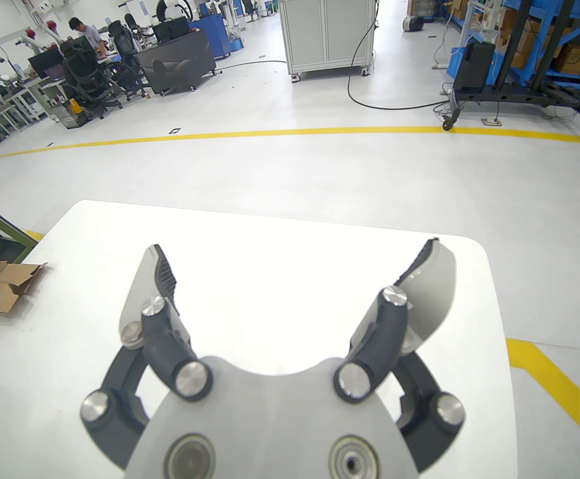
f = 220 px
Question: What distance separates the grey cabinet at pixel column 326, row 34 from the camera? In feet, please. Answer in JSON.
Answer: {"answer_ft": 6.7}

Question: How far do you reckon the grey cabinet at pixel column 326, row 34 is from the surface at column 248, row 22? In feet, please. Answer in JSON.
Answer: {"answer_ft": 16.1}

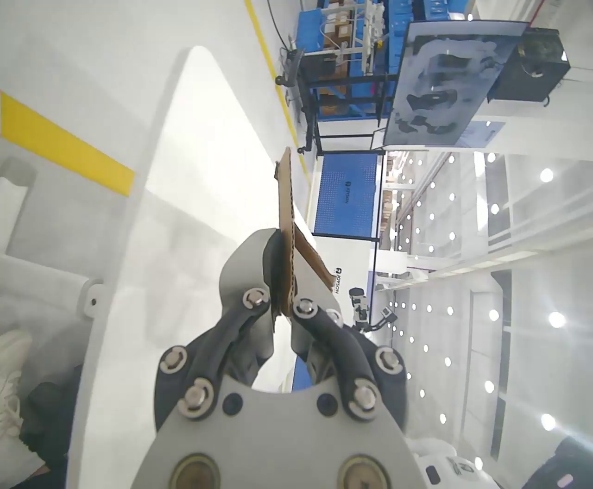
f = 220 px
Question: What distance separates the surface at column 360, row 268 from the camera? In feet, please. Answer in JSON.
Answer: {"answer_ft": 11.2}

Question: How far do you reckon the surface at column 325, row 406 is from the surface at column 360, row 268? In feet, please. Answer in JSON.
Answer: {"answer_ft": 11.7}

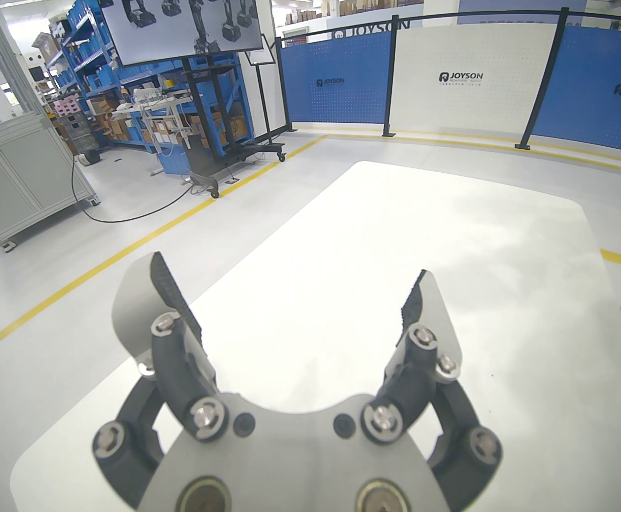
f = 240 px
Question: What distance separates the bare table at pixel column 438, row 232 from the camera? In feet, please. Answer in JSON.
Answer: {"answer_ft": 1.6}

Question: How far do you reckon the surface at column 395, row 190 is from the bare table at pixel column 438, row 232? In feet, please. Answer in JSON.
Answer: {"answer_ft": 0.6}

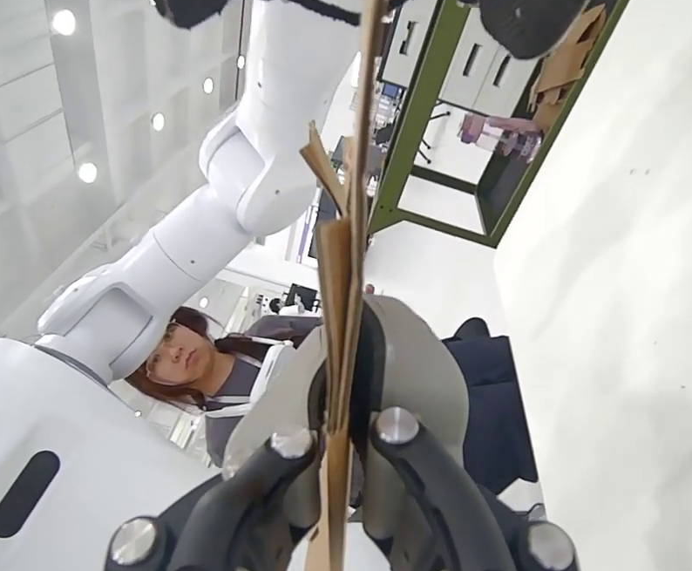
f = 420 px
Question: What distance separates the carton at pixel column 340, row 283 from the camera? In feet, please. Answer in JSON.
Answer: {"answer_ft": 0.3}

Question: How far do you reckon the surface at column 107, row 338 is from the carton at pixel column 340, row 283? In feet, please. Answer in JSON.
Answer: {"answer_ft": 1.7}

